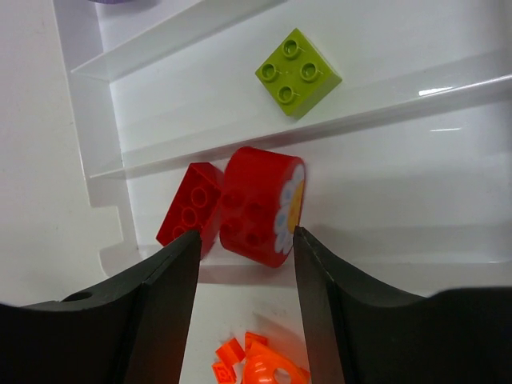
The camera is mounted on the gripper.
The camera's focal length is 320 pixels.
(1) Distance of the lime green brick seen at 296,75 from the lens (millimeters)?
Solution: The lime green brick seen at 296,75 sits about 161 mm away.
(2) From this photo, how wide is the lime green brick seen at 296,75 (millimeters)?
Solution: About 32 mm across.
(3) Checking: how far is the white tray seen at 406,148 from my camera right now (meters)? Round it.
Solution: The depth is 0.16 m.
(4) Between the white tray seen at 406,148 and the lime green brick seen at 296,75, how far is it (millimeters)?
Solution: Roughly 67 mm in a straight line.
